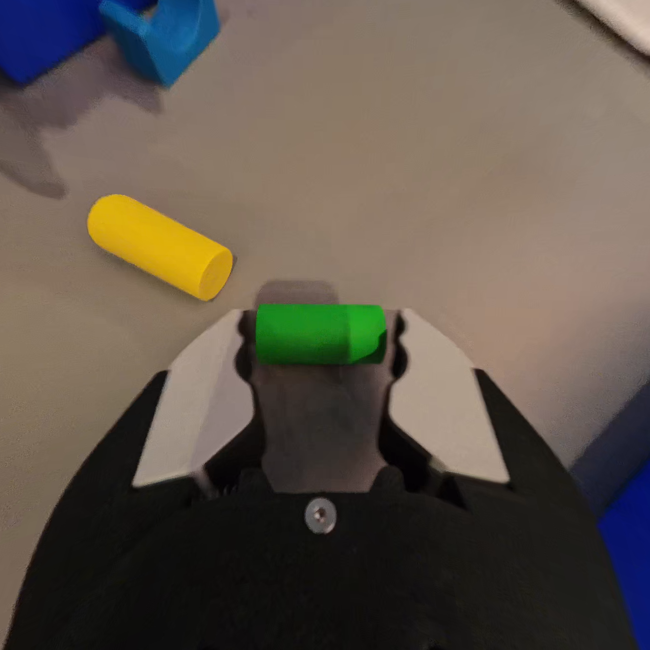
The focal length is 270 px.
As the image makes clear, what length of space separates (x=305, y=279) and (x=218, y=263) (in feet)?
0.159

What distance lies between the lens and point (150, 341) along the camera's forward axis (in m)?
0.148

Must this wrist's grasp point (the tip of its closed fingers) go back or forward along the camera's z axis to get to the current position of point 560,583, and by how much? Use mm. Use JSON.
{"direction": "back", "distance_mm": 100}

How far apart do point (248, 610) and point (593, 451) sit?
7.95 inches

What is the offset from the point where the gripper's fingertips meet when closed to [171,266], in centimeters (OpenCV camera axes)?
(-7.1, -2.1, -1.7)

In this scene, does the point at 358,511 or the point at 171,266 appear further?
the point at 171,266

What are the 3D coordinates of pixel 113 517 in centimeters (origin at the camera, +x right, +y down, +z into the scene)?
(-4.1, 3.8, 5.3)

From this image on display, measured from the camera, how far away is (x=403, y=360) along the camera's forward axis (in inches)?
3.81

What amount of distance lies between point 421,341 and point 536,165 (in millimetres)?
178

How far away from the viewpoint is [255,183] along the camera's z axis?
0.169m

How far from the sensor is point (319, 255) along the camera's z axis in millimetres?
164

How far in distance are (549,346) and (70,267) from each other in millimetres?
280

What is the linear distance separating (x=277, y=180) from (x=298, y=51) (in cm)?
10.2

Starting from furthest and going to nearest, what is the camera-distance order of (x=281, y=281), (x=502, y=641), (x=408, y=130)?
(x=408, y=130) > (x=281, y=281) > (x=502, y=641)

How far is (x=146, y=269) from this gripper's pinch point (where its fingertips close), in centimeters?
9.0

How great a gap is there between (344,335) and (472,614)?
9.2 centimetres

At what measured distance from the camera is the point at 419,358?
0.309ft

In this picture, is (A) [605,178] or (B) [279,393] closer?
(B) [279,393]

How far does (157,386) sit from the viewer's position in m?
0.083

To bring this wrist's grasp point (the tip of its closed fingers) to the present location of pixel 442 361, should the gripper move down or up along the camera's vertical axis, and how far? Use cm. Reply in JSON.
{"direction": "down", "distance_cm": 1.9}

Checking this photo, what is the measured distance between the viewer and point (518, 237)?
0.175 metres

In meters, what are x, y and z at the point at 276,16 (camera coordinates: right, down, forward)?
(-0.035, -0.218, 0.192)

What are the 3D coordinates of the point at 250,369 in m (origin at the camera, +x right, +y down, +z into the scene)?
(-0.030, 0.018, 0.109)

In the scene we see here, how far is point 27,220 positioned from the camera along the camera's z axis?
15.5 centimetres

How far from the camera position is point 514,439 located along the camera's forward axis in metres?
0.068

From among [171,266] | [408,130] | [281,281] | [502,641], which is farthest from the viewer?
[408,130]
